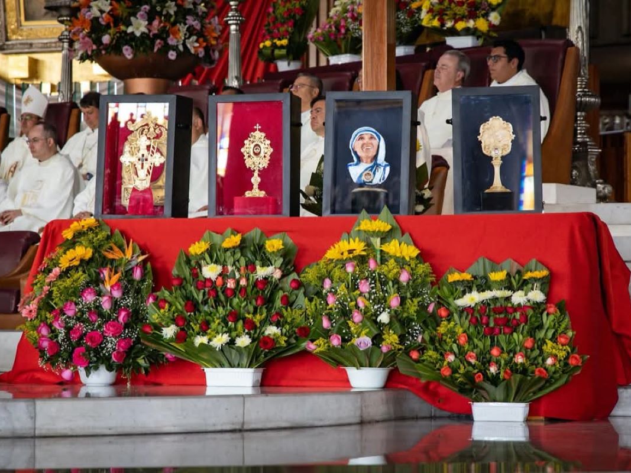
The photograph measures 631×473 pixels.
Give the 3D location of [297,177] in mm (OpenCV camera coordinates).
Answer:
(-56, -181, 6458)

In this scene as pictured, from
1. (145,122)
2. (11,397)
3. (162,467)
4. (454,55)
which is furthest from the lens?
(454,55)

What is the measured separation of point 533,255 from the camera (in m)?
5.91

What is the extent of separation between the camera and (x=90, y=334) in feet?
19.9

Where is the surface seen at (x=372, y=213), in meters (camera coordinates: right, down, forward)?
(0.17, -0.07, 6.24)

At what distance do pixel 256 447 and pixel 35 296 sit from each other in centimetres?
156

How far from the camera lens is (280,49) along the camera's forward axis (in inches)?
550

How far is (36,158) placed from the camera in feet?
37.4

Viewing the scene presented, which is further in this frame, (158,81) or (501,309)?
(158,81)

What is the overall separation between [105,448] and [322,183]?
202 centimetres

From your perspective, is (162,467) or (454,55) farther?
(454,55)

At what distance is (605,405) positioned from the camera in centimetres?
608

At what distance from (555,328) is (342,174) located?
94 cm

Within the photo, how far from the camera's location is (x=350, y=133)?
6341 millimetres

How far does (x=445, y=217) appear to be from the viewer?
6.06 metres

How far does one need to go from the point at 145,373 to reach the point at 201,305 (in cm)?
39

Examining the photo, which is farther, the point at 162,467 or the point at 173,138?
the point at 173,138

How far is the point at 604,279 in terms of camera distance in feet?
19.8

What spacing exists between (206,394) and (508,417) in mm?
866

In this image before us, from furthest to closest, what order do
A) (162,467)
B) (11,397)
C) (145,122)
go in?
(145,122)
(11,397)
(162,467)

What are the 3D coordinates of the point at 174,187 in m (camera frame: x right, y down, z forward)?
(-0.44, -0.15, 6.57)

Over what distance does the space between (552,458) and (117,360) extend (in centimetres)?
189

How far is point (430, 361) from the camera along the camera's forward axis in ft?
19.3
